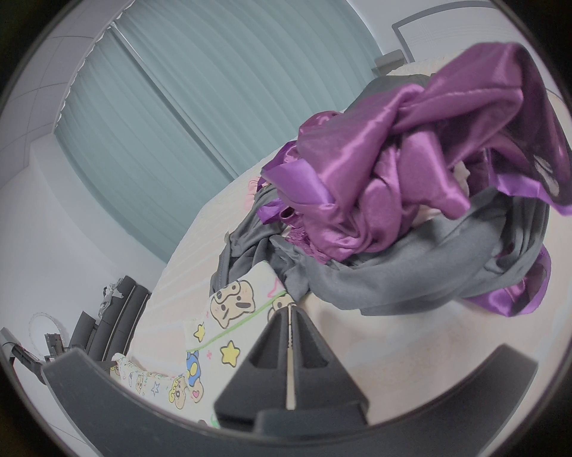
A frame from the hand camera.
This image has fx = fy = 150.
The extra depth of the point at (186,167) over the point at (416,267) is 113.7 cm.
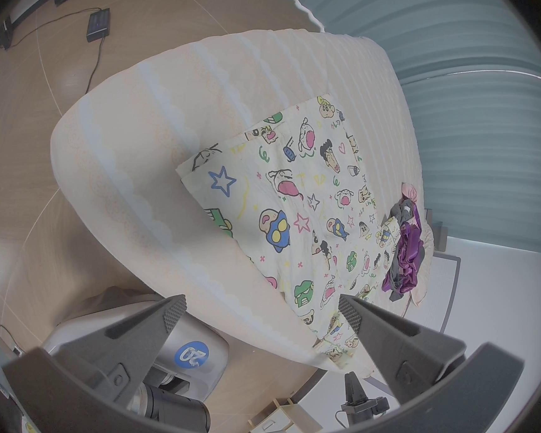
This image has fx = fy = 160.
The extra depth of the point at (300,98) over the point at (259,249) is 4.3 cm.
